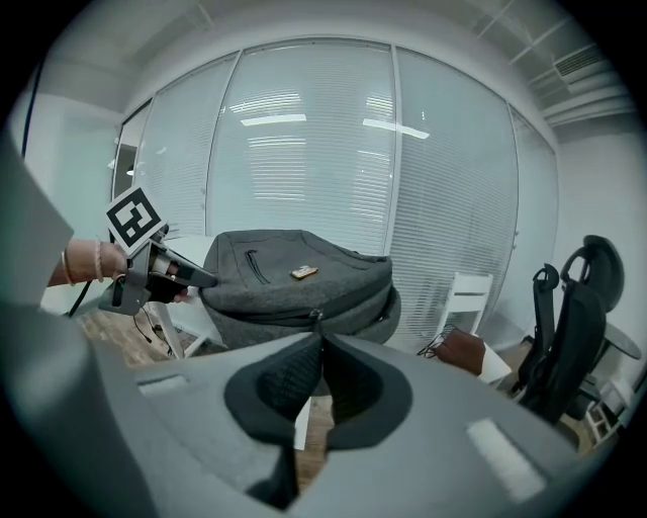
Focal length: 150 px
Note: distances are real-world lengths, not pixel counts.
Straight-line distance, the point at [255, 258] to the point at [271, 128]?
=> 82.4 centimeters
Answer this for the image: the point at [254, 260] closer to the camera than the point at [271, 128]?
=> yes
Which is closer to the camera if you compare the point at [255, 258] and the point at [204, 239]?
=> the point at [255, 258]
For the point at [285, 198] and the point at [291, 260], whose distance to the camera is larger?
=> the point at [285, 198]
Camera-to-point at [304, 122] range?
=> 65.8 centimeters
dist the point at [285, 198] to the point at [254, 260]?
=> 55.3 centimeters
